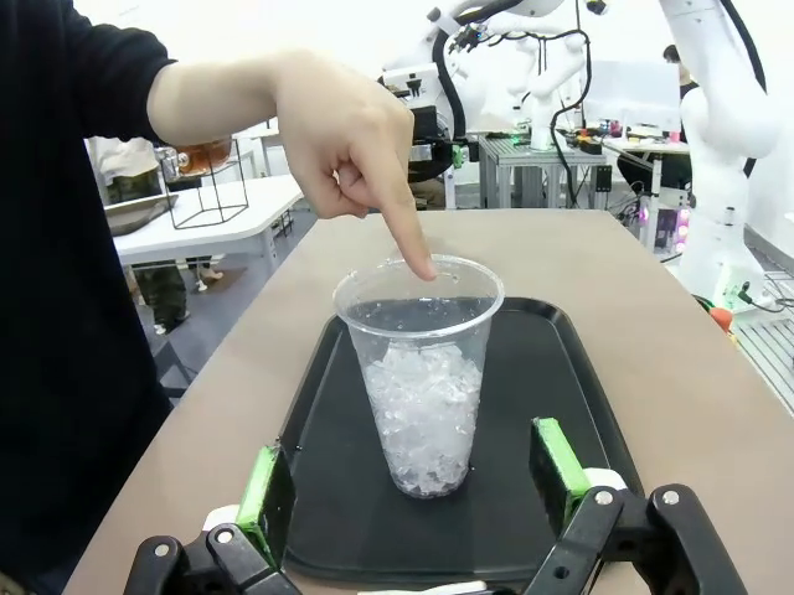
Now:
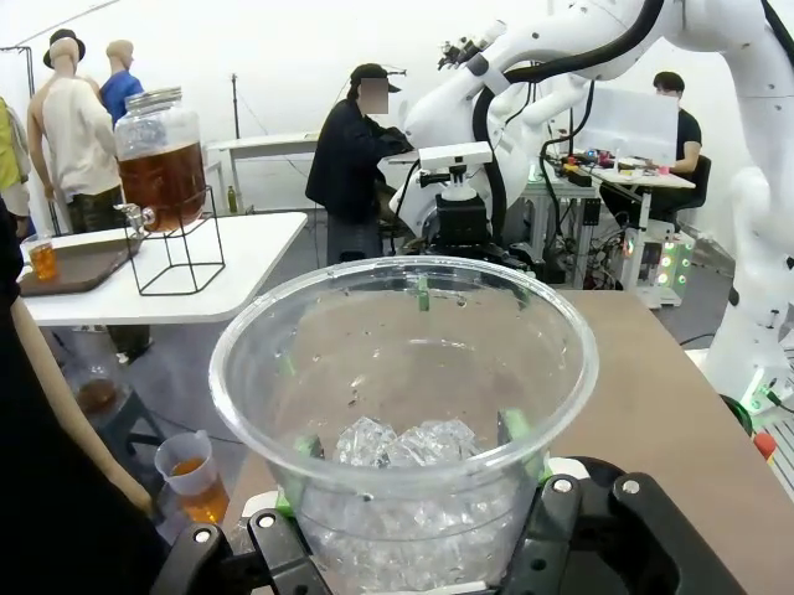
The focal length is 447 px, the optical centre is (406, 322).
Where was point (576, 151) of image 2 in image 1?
[590, 125]
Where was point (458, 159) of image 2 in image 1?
[412, 75]
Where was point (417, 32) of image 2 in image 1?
hidden
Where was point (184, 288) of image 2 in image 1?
[212, 221]
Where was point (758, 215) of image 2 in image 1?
[702, 123]
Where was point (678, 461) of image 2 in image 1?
[617, 309]
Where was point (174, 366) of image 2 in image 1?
[209, 333]
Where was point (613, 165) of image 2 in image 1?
[621, 133]
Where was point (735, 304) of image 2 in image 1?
[694, 207]
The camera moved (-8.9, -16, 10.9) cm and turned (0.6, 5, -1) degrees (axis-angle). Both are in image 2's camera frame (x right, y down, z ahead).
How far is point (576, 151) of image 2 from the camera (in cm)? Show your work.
In image 1: (590, 125)
Lens distortion: too large to triangulate
Estimated depth: about 228.0 cm
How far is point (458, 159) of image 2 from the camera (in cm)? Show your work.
In image 1: (412, 75)
Lens distortion: too large to triangulate
Estimated depth: about 44.0 cm
